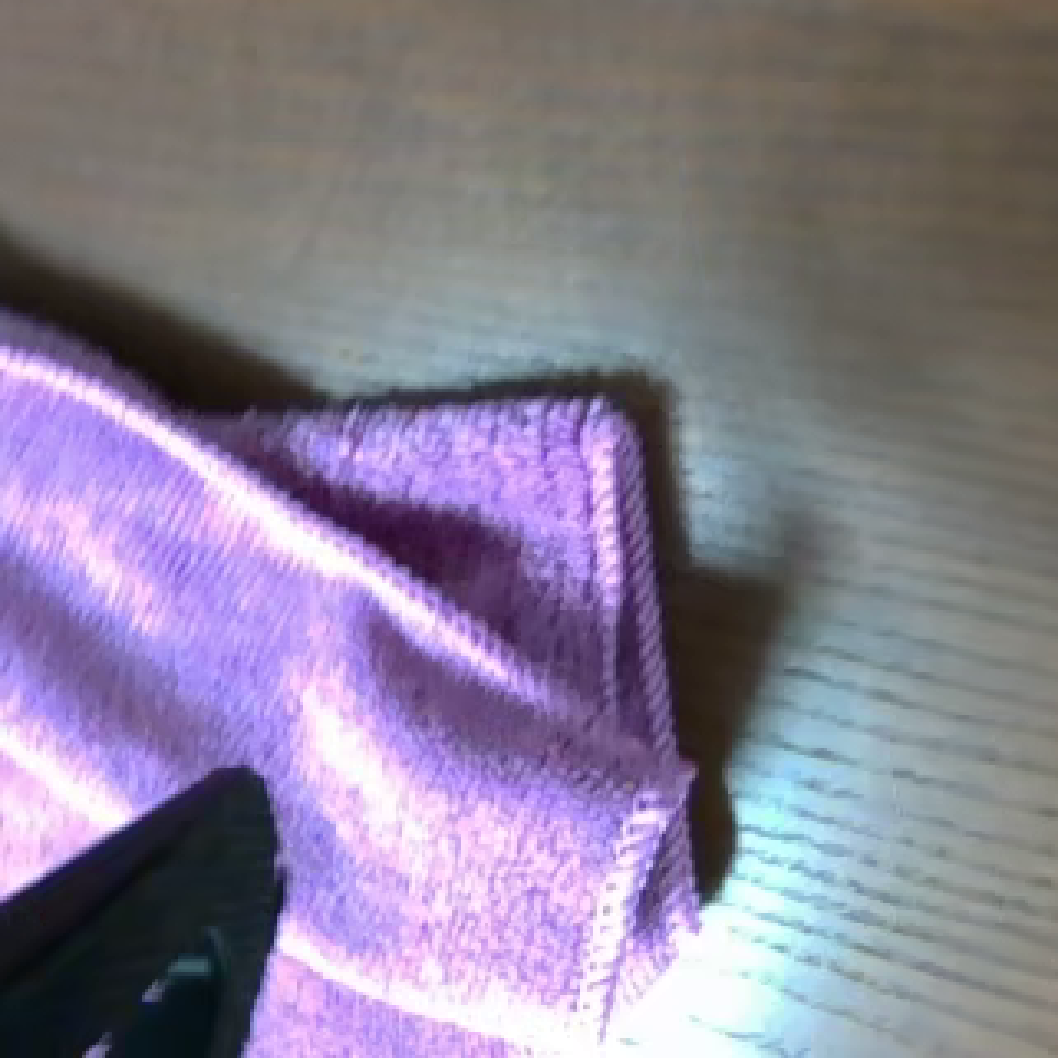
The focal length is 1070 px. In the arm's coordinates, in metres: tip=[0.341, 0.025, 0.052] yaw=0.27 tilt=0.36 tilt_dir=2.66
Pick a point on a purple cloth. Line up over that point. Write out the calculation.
Purple cloth: at (14, 594)
Going straight down, the gripper lands at: (790, 616)
Gap right in the image ≈ -0.137 m
Gap up in the image ≈ -0.007 m (measured in the arm's xy plane; from this camera angle, the point appears above the landing spot)
Image right, in the arm's axes = (cos(yaw), sin(yaw)) = (cos(0.27), sin(0.27)) = (0.964, 0.267)
Image up, in the arm's axes = (-sin(yaw), cos(yaw)) = (-0.267, 0.964)
Move = gap right × image right + gap up × image up = -0.137 × (0.964, 0.267) + (-0.007) × (-0.267, 0.964) = (-0.130, -0.043) m
Target = tip + move = (0.341, 0.025) + (-0.130, -0.043) = (0.211, -0.018) m
Length of the move = √((-0.130)² + (-0.043)²) = 0.137 m
Lined up already (within 0.02 m)? 0.137 ≥ 0.02, so no
